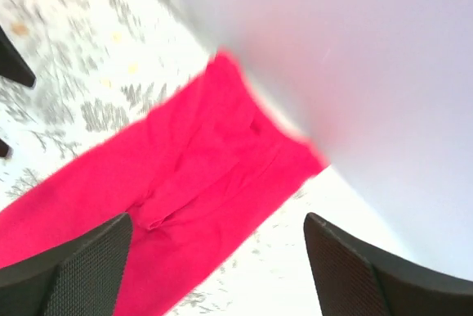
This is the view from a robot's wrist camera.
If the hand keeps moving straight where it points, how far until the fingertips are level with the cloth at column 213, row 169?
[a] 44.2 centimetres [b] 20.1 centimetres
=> b
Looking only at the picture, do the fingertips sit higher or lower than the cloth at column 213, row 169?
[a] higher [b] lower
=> b
